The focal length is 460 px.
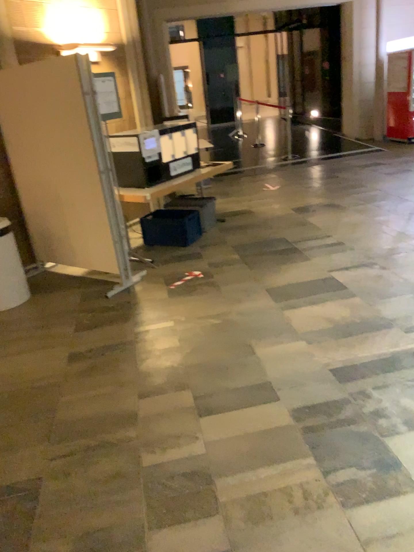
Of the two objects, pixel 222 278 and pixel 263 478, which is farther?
pixel 222 278

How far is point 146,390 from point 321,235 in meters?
2.88

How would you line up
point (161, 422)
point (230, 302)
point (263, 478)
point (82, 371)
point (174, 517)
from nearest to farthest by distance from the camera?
point (174, 517)
point (263, 478)
point (161, 422)
point (82, 371)
point (230, 302)

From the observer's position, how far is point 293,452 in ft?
6.80

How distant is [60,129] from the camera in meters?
3.87

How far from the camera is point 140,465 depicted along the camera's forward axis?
2105 millimetres

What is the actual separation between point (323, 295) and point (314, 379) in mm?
1069

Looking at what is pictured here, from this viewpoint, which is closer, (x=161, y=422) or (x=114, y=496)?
(x=114, y=496)

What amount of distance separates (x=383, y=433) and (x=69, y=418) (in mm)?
1609

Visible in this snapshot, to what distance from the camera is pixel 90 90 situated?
11.9 ft

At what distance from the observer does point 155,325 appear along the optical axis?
3389 millimetres

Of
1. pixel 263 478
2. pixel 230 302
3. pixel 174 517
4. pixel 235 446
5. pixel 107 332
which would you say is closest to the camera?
pixel 174 517

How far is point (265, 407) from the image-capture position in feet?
7.84

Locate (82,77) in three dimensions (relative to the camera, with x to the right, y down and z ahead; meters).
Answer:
(-0.96, -1.49, 3.54)

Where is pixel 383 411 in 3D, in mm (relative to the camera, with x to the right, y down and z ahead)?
(876, 699, 2258)

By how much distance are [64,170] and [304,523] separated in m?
3.35

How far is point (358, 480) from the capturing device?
1.88m

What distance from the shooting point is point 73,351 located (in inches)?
125

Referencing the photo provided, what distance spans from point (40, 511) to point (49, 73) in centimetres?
318

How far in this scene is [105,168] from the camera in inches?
151

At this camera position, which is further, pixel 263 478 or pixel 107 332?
pixel 107 332

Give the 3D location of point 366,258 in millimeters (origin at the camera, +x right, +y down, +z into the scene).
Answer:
(1430, -100, 4082)

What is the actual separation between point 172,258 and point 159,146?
46.2 inches
